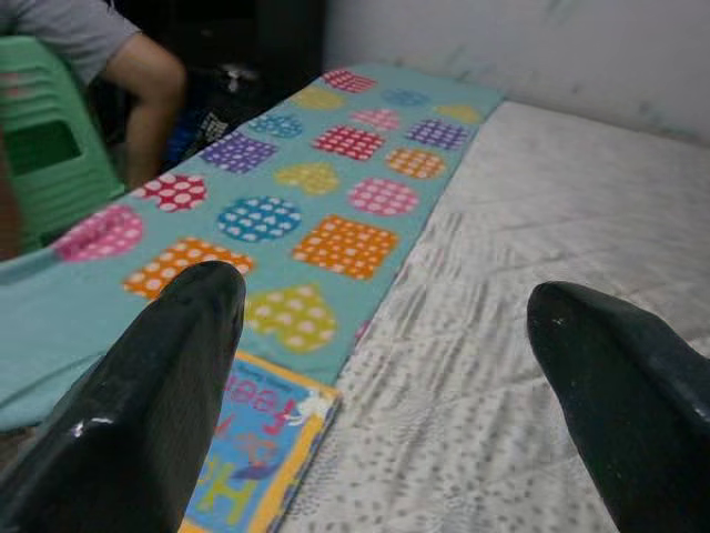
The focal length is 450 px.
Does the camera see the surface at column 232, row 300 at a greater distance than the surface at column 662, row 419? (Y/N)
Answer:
Y
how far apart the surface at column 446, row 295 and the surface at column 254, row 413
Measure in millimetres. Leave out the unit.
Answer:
300
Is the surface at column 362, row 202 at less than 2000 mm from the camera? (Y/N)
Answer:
Y
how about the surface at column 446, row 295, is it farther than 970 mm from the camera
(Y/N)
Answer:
N
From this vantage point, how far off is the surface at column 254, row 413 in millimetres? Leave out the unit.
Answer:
440
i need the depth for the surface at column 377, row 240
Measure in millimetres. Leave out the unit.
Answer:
695
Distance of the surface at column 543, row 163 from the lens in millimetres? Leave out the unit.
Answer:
966
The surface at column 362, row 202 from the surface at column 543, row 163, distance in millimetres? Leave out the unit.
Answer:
450
